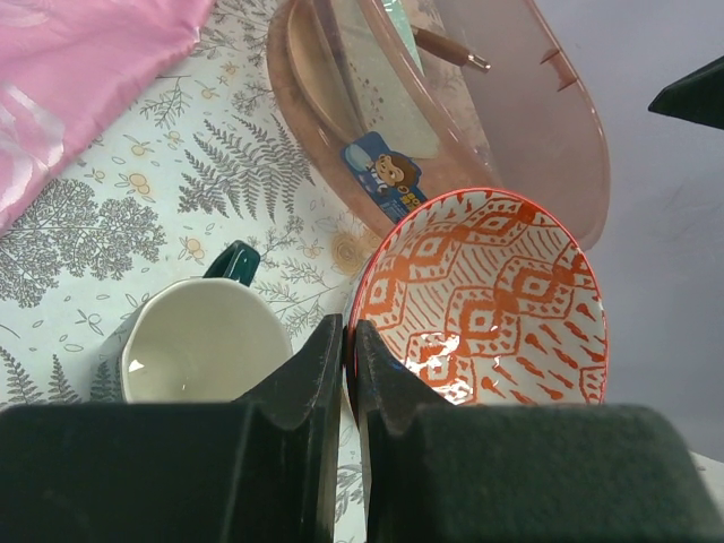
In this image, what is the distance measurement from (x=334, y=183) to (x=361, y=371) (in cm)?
34.0

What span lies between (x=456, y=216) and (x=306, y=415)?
124 mm

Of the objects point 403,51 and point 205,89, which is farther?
point 205,89

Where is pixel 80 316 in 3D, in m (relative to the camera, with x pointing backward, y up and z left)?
(-0.271, -0.025, 0.168)

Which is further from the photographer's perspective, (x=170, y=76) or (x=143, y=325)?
(x=170, y=76)

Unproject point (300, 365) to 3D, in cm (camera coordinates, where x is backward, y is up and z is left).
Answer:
(-9.9, -2.0, 1.2)

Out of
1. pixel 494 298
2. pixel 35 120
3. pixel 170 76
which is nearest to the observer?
pixel 494 298

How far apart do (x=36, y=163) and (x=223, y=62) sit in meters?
0.198

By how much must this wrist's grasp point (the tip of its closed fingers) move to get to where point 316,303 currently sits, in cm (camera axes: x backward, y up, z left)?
(-24.3, -0.7, 3.1)

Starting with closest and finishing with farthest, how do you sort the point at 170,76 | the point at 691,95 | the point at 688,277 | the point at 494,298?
the point at 494,298
the point at 691,95
the point at 170,76
the point at 688,277

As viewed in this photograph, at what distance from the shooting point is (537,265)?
0.187 m

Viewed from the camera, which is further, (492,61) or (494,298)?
(492,61)

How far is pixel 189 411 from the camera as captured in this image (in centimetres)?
3.4

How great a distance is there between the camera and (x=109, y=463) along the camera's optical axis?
0.031 meters

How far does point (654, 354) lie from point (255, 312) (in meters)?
0.647

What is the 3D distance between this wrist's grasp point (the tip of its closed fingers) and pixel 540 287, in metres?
0.092

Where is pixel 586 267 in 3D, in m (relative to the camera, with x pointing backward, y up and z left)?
(-0.178, 0.003, -0.094)

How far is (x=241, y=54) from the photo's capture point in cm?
41.2

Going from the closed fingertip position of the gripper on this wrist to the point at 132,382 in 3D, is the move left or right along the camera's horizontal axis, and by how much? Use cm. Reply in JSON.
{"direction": "left", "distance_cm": 13.3}

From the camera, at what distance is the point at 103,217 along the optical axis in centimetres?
29.5

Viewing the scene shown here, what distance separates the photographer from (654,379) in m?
0.647

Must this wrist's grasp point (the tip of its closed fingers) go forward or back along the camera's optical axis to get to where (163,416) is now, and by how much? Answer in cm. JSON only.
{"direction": "back", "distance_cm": 11.6}

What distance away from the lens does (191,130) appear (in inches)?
14.02

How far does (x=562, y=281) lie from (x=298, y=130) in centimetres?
31.4

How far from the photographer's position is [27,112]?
0.266 metres

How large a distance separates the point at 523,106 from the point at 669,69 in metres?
0.179

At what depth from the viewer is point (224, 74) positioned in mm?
393
